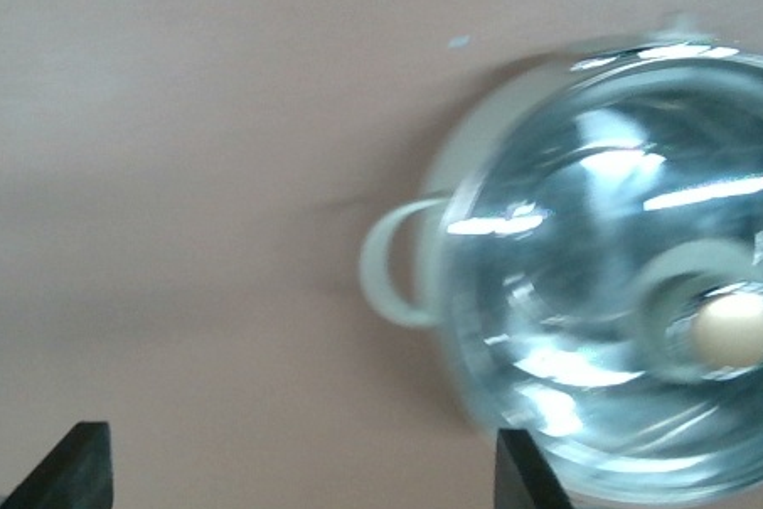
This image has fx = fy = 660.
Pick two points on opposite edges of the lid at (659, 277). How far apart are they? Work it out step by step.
Physical size ≈ 24.9 cm
Endpoints: (659, 56), (659, 504)
Apparent size = 504 - 56 = 448 px
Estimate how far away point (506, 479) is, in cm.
14.1
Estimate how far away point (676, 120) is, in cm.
37.4
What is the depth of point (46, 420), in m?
0.517
